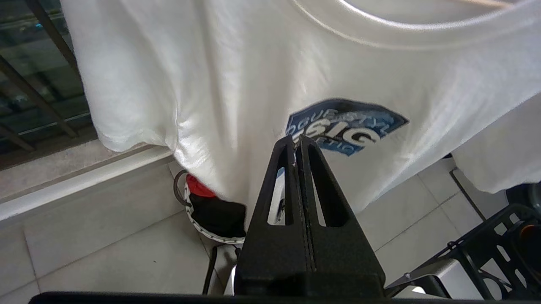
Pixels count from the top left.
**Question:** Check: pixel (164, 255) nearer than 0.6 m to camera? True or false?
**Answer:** False

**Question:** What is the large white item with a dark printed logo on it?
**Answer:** It is a white T-shirt.

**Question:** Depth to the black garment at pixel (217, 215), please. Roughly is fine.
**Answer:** 0.98 m

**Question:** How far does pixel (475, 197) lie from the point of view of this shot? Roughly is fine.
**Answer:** 1.65 m

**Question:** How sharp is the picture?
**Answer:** Somewhat soft and grainy.

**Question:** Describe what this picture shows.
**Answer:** A black gripper is in front of a white T-shirt with a dark logo, above a tiled floor where a container holds black and red fabric.

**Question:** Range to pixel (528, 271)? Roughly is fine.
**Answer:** 0.48 m

